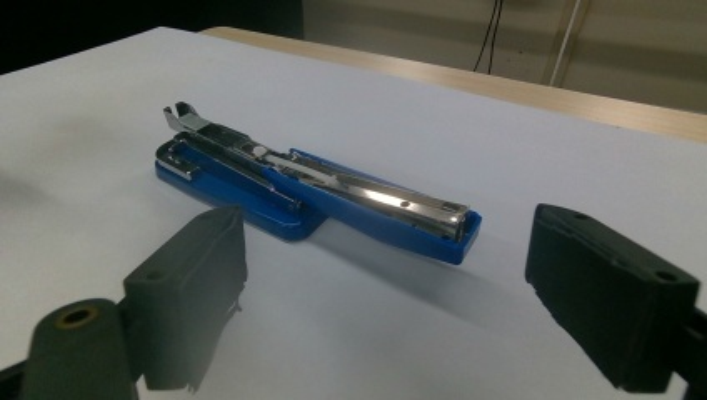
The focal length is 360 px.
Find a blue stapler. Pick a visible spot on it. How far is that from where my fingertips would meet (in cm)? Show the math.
Where the fingertips would meet: at (381, 220), depth ≈ 11.2 cm
Blue stapler: at (292, 189), depth ≈ 19.1 cm
Forward = object depth - fingertip depth = 19.1 - 11.2 = 7.9 cm
Right of the fingertips ≈ -4.1 cm
Down from the fingertips ≈ -1.2 cm
Distance = √(forward² + right² + down²) = √(7.9² + (-4.1)² + (-1.2)²) = 9.0 cm
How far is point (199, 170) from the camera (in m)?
0.23
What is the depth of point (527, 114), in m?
0.29
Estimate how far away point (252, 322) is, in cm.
16.2
